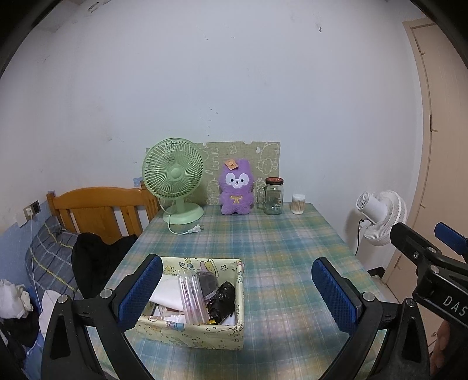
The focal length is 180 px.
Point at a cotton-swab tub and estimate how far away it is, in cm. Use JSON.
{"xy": [298, 204], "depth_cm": 70.6}
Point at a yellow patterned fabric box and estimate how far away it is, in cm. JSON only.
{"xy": [193, 330], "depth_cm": 20.4}
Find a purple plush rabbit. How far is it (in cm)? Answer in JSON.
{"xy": [236, 188], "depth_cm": 70.2}
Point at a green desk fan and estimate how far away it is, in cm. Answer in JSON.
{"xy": [175, 181], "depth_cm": 56.2}
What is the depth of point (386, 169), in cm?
76.7
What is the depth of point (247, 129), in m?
0.70
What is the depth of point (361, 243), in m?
0.98
